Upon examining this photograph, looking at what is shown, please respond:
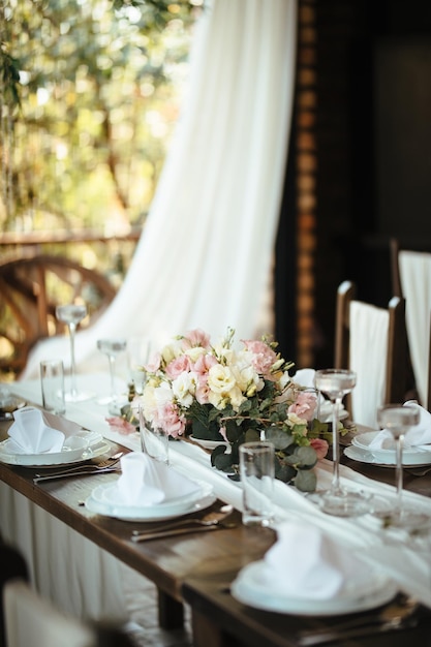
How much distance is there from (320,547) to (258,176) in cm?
370

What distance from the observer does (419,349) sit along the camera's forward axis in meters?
3.93

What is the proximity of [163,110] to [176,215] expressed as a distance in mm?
1289

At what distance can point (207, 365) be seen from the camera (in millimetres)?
2035

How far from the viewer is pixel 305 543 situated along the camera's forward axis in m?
1.35

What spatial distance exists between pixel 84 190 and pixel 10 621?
4726 millimetres

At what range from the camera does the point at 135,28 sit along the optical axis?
4.64 metres

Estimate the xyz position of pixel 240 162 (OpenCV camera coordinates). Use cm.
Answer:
(12, -77, 490)

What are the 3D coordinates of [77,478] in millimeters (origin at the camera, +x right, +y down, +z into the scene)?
(-273, 305, 2010)

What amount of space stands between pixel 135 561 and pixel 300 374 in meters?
1.02

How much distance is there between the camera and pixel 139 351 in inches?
107

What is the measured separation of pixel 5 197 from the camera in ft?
13.5

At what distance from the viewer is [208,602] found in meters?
1.38

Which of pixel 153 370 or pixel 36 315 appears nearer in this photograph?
pixel 153 370

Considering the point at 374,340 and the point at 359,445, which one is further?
the point at 374,340

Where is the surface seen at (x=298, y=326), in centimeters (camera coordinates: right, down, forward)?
(42, 1, 523)

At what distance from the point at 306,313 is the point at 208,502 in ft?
11.5

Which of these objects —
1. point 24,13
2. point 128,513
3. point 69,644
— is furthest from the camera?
point 24,13

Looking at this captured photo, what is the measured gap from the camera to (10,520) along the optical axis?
2.86m

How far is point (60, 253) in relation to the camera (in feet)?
18.0

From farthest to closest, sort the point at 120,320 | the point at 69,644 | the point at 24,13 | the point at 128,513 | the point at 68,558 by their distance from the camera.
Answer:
the point at 120,320
the point at 24,13
the point at 68,558
the point at 128,513
the point at 69,644

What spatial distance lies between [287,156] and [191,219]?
2.17ft

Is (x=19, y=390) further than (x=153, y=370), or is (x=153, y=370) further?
(x=19, y=390)
